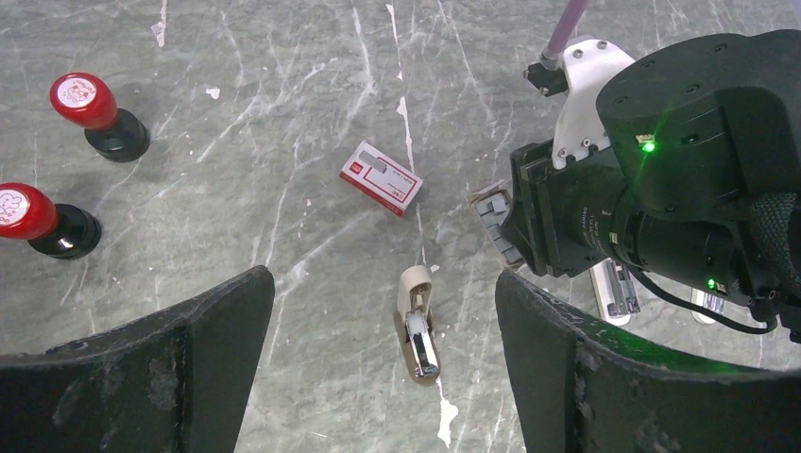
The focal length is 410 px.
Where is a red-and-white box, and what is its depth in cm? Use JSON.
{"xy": [374, 174], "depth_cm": 37.1}
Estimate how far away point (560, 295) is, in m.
0.397
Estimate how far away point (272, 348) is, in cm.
33.3
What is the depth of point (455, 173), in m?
0.406
